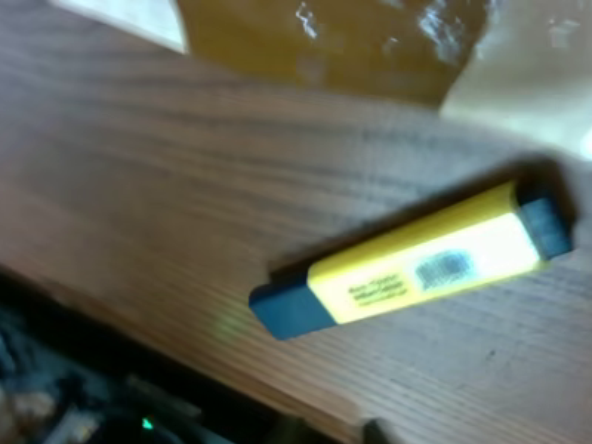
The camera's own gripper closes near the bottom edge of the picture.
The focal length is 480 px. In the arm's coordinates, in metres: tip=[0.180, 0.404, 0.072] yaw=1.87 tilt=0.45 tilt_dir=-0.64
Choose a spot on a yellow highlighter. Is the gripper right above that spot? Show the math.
Yellow highlighter: at (493, 237)
Where the gripper would land: (423, 247)
Offset right in the image ≈ 0.018 m
Offset up in the image ≈ 0.009 m
Image right, in the arm's axes = (cos(yaw), sin(yaw)) = (cos(1.87), sin(1.87)) = (-0.295, 0.956)
Image up, in the arm's axes = (-sin(yaw), cos(yaw)) = (-0.956, -0.295)
Move = offset right × image right + offset up × image up = 0.018 × (-0.295, 0.956) + 0.009 × (-0.956, -0.295) = (-0.014, 0.015) m
Target = tip + move = (0.180, 0.404) + (-0.014, 0.015) = (0.166, 0.419) m
Distance to move = √((-0.014)² + 0.015²) = 0.021 m
Lined up (within 0.02 m)? 0.021 ≥ 0.02, so no
